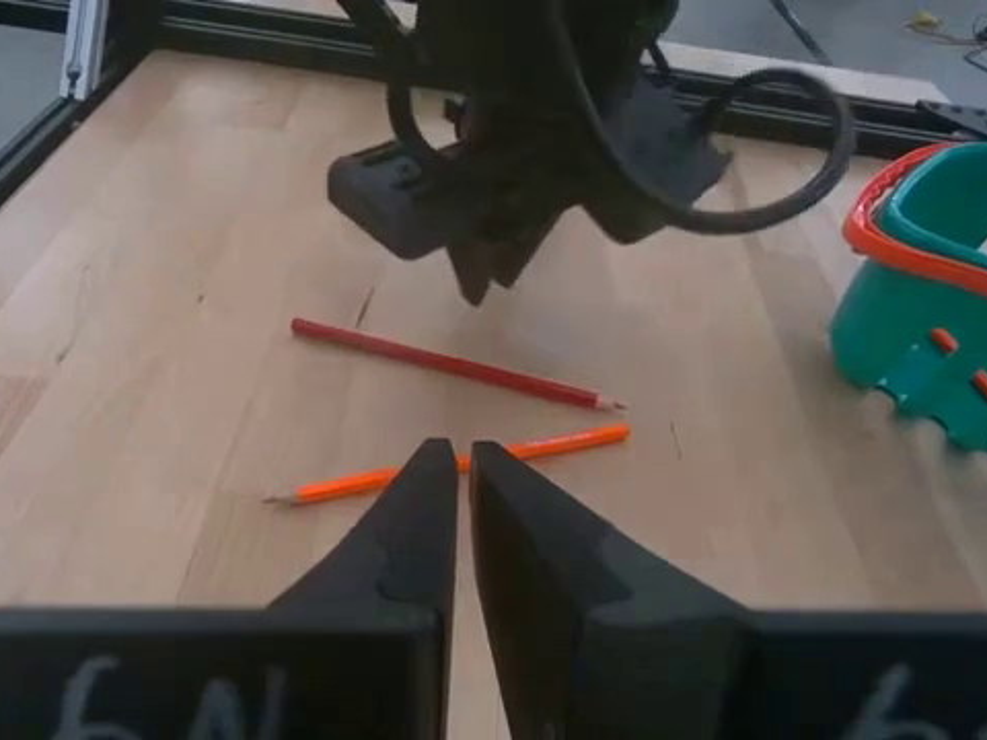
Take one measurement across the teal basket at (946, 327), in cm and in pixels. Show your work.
Real span ≈ 15.7 cm
Edge pixels: (946, 149), (946, 430)
Span in the image = 430 − 149 = 281 px
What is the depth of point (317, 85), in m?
0.559
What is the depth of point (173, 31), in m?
0.573
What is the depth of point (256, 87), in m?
0.546
